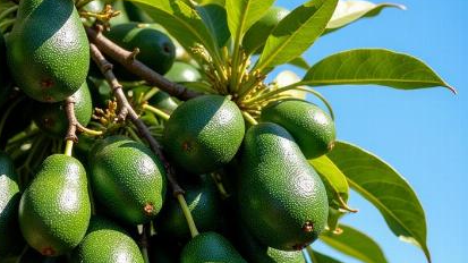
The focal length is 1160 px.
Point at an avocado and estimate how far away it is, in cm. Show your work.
Position in the image: (279, 189)
Edges: (256, 125), (299, 248)
Size in pixels = sqrt((299 - 256)^2 + (248 - 125)^2) = 130 px
True size ≈ 9.9 cm
Distance = focal length * true size / size in pixels = 1160 * 9.9 / 130 = 88.3 cm
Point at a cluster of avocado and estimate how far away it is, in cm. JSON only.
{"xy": [126, 214], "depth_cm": 87.4}
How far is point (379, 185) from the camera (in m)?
0.992
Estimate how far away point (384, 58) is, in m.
0.961
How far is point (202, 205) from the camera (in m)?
0.906
